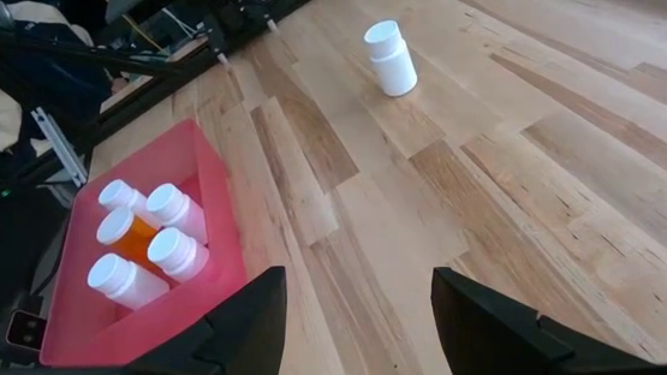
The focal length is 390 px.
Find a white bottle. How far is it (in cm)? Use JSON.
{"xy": [130, 285], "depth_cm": 37.3}
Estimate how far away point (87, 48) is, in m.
0.65
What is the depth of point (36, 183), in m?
0.78
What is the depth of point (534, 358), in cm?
6.2
